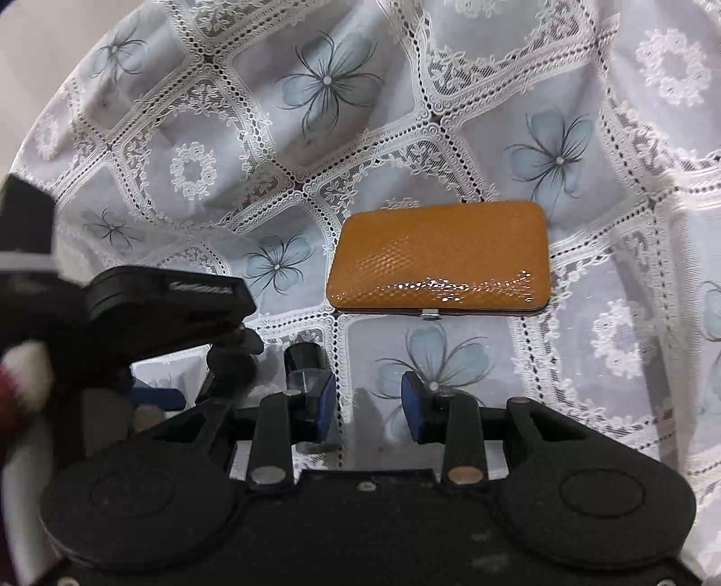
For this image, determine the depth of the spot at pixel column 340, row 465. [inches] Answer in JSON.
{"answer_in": 7.3}
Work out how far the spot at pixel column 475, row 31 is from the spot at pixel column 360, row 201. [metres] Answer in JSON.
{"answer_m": 0.154}
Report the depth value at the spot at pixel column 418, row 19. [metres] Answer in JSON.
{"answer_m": 0.146}
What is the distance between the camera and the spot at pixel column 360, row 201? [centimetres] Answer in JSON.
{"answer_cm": 25.6}
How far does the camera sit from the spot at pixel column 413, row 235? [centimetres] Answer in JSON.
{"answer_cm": 22.8}
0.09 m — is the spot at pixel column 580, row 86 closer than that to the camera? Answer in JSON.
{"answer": false}
